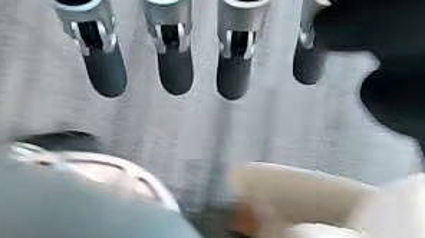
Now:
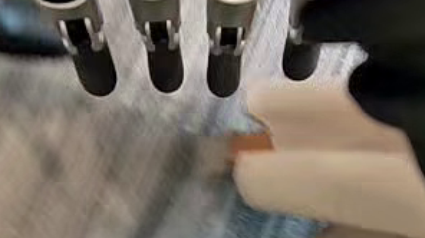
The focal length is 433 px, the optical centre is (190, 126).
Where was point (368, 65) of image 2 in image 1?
on the gripper
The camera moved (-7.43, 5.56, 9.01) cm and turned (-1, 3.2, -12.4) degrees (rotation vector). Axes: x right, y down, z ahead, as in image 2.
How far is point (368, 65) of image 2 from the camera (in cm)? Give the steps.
In image 1: it moves with the camera, so can't triangulate
Estimated depth ≈ 7.3 cm
